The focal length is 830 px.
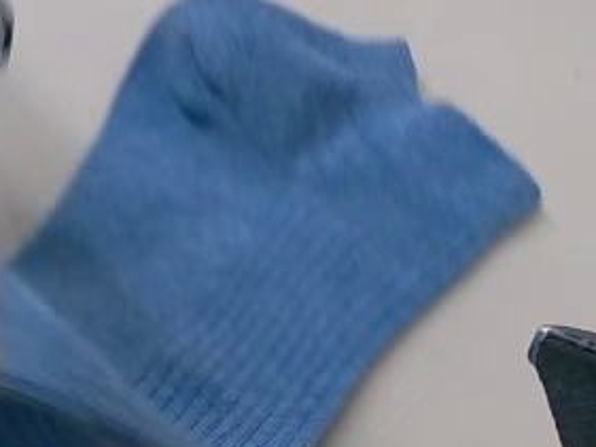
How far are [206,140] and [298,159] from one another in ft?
0.061

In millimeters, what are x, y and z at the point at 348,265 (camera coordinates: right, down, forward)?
(9, 8, 155)

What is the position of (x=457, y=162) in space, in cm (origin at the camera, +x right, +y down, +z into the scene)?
(3.2, -1.3, 17.9)

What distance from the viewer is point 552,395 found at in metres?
0.105

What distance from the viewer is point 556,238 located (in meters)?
0.176

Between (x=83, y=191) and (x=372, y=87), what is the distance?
0.214ft

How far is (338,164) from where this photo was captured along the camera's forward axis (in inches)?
6.59

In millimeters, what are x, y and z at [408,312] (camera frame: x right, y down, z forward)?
(20, 17, 157)

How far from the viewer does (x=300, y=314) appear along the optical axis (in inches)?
5.58

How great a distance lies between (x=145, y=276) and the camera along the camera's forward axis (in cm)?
14.1

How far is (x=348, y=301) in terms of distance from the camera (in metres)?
0.149

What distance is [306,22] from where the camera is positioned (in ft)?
0.656

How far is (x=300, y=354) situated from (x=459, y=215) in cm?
5.3

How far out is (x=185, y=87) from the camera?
173 mm

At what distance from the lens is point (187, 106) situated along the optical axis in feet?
0.560

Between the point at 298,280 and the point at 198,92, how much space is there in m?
0.050
